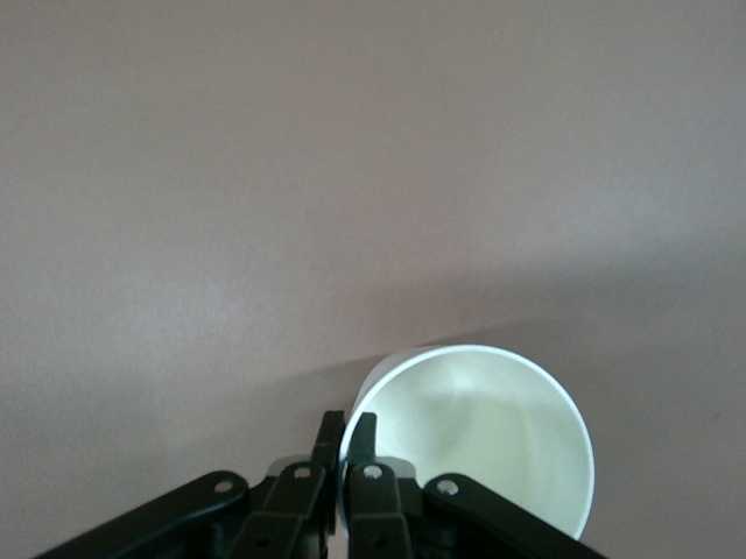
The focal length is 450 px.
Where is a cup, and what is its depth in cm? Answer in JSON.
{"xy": [478, 412], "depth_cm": 20.8}
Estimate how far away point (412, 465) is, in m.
0.21
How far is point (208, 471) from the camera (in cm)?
22.9
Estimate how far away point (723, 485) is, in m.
0.23
